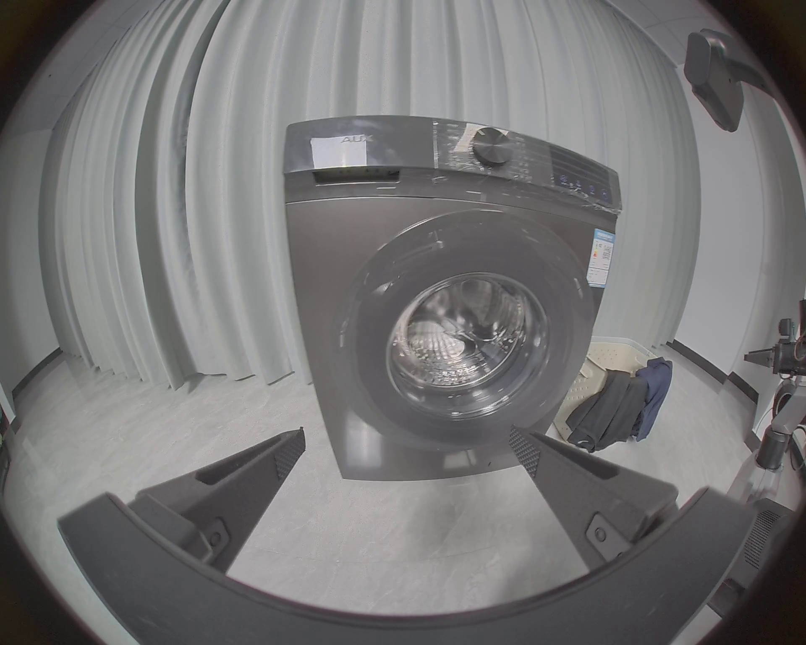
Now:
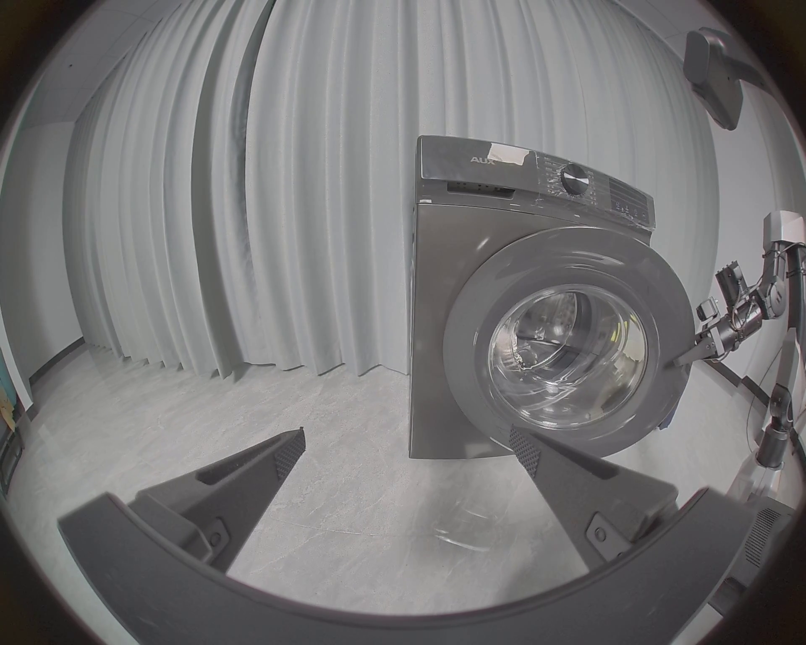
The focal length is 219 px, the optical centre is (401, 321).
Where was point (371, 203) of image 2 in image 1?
hidden
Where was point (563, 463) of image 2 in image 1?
on the gripper
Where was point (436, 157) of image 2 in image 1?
[300, 145]
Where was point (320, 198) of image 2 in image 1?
[257, 201]
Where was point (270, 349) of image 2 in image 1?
[219, 358]
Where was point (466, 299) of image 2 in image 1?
[346, 312]
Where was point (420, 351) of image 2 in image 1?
[317, 370]
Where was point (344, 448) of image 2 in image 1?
hidden
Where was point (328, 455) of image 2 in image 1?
hidden
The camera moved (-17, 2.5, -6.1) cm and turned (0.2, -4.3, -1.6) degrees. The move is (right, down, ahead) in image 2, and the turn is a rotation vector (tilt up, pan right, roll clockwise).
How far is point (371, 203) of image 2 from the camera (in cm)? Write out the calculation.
In image 1: hidden, so can't triangulate
Estimated depth: about 81.5 cm
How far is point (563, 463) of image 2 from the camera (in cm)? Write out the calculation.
In image 1: it moves with the camera, so can't triangulate
Estimated depth: about 5.7 cm
